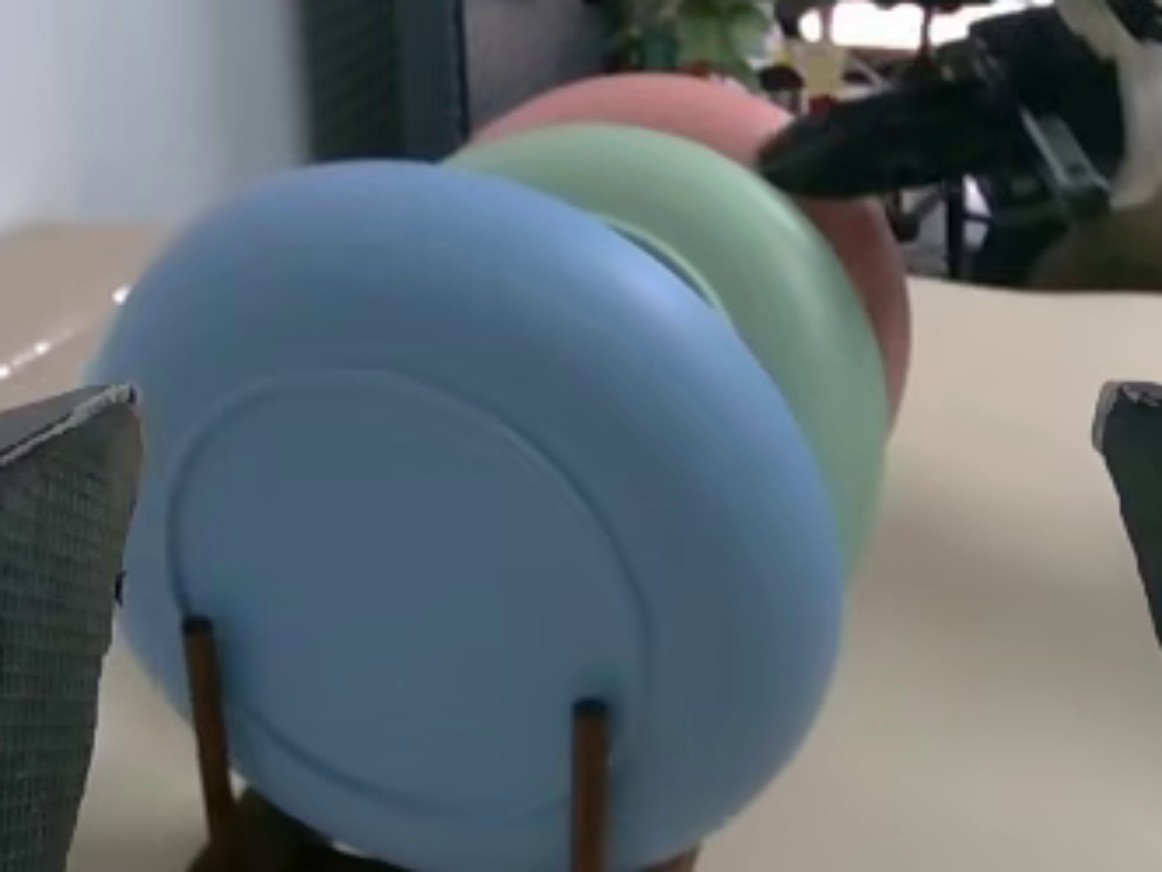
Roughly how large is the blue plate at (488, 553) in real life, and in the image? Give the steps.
Actual size: about 16.5 cm
Edge pixels: (180, 244), (741, 807)
Size in the image = sqrt((741 - 180)^2 + (807 - 244)^2) = 795 px
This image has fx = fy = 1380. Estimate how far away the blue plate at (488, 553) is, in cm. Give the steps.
Depth = focal length * actual size / size in the image = 1380 * 16.5 / 795 = 28.6 cm
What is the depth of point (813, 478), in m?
0.27
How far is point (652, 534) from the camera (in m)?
0.27
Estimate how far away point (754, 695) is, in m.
0.27
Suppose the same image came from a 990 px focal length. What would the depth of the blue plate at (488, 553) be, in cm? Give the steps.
Depth = focal length * actual size / size in the image = 990 * 16.5 / 795 = 20.5 cm
